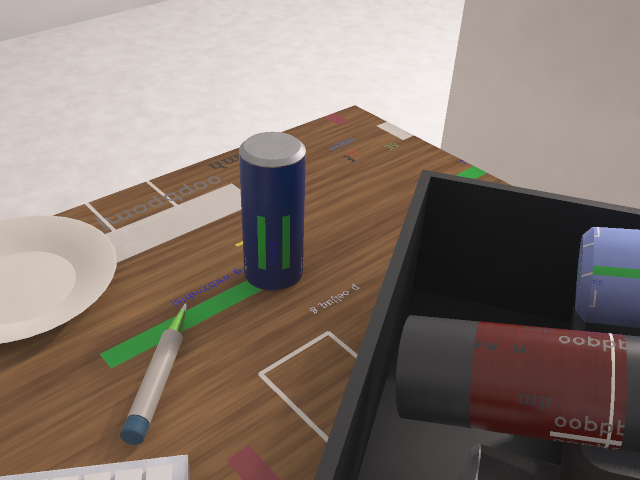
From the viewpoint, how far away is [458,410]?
0.352 m

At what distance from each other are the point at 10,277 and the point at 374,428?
34.6 cm

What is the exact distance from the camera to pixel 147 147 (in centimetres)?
201.7

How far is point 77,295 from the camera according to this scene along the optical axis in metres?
0.553

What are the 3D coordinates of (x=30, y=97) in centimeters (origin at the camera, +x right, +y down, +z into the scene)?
(-100.0, -49.2, 226.4)

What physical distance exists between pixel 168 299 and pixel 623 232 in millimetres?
362

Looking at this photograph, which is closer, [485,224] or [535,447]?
[535,447]

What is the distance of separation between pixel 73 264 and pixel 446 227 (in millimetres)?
333

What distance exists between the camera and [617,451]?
0.388m

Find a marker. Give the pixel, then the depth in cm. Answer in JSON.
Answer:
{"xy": [153, 382], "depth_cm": 47.3}

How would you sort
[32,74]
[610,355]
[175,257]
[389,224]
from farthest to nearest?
[32,74], [389,224], [175,257], [610,355]

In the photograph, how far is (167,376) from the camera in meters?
0.488

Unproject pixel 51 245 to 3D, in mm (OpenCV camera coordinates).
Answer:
(-250, 5, 610)

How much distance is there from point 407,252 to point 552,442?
0.169m

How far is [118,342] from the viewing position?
20.67 inches

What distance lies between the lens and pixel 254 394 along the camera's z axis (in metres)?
0.488

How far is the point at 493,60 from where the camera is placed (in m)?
0.958

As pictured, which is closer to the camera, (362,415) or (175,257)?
(362,415)
